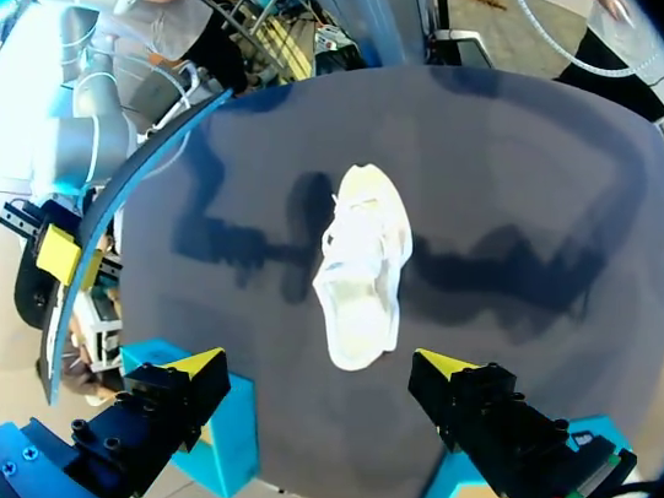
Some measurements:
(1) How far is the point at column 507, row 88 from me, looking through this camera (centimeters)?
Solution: 32.2cm
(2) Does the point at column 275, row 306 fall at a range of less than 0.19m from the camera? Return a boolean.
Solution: false
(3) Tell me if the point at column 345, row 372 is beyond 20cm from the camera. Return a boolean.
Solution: true
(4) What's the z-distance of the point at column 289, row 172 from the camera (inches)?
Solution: 18.3in
